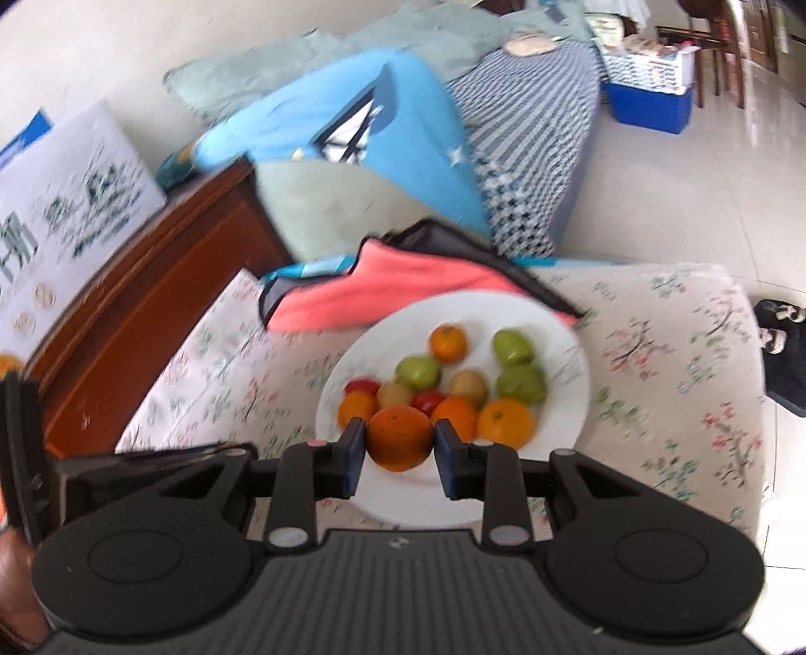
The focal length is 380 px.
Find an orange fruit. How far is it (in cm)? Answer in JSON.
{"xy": [399, 439], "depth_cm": 12.9}
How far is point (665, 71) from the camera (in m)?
0.87
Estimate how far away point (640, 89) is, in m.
1.03
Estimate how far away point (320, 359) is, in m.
0.36
